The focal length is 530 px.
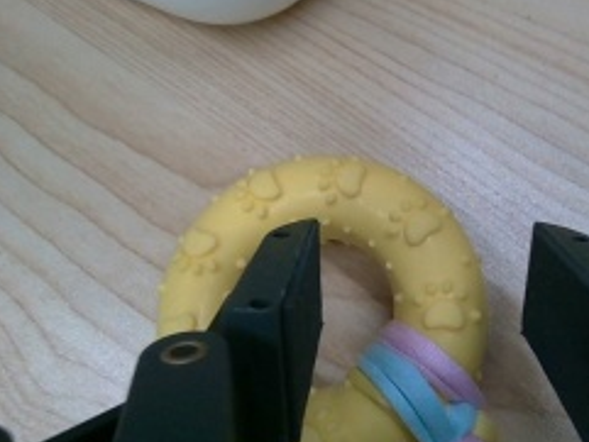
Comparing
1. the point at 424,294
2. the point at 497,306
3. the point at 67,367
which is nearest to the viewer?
the point at 424,294

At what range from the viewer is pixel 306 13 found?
154mm

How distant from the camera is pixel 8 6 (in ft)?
0.596

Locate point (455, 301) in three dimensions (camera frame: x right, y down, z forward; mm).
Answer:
(28, 14, 88)

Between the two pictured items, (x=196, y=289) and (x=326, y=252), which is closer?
(x=196, y=289)

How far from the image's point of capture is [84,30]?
0.171 metres

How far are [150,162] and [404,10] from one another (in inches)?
3.16

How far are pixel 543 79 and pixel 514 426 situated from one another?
85 mm

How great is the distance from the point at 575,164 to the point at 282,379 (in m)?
0.091

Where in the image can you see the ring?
[292, 194]

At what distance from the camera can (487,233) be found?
0.393ft

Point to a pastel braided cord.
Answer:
(426, 396)

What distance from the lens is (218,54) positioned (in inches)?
6.15

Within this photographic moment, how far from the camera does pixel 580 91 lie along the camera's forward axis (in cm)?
12.6

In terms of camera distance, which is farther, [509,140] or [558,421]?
[509,140]

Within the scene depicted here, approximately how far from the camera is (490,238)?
0.119m

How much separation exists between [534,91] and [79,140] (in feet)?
0.403

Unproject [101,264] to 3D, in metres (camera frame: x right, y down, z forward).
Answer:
(-0.048, 0.011, 0.143)

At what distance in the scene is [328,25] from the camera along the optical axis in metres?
0.150
